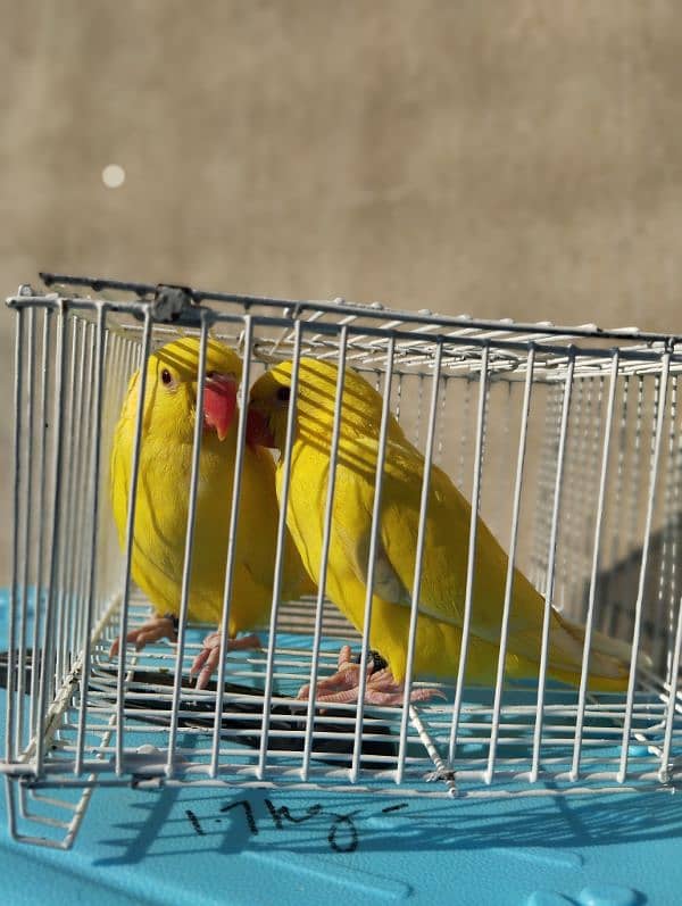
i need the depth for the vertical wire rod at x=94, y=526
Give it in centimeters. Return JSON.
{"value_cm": 42.5}
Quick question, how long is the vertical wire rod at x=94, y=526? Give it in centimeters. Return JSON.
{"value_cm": 16.5}
